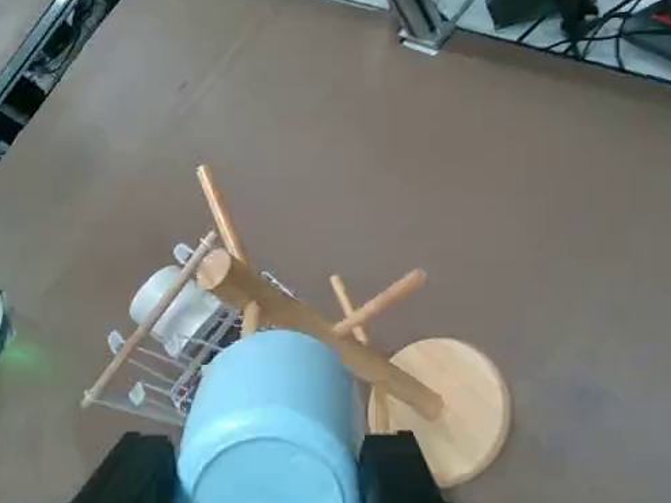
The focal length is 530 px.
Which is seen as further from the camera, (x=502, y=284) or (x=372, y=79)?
(x=372, y=79)

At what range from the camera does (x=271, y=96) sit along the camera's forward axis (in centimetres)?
95.3

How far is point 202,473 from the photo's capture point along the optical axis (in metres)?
0.124

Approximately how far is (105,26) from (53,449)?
1.317 meters

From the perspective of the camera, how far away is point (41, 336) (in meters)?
1.023

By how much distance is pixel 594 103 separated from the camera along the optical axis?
0.609m

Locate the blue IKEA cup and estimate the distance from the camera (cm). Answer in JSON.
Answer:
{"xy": [274, 415], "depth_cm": 12.5}

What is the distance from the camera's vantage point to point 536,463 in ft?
1.547

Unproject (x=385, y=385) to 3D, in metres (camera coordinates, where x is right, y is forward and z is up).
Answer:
(0.042, 0.439, -0.113)

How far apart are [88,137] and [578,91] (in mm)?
1153

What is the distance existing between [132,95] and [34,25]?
119.0 centimetres

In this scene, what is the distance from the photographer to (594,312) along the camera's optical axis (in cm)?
50.6

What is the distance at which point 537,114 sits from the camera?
0.640 meters

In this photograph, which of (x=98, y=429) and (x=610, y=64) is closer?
(x=610, y=64)

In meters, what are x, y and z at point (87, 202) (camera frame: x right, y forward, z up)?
(-0.565, 1.166, 0.111)

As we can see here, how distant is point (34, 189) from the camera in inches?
54.00

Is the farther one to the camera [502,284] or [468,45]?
[468,45]

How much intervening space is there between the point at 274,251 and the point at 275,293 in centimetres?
45.9
